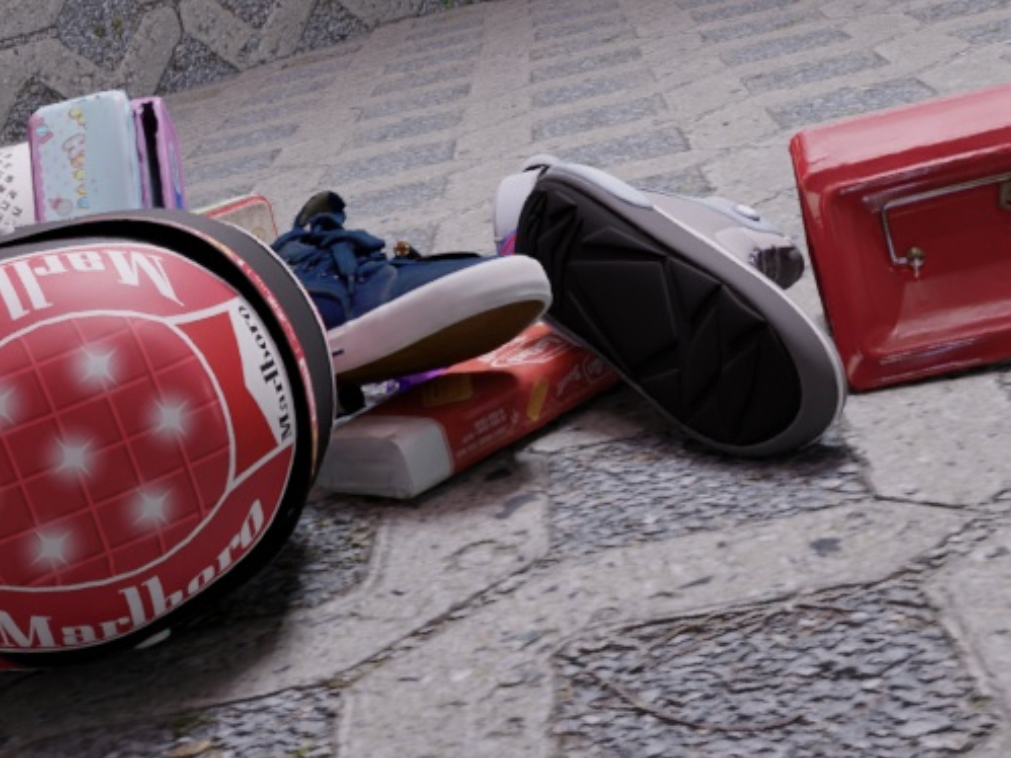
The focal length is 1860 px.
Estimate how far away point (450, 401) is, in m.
1.018
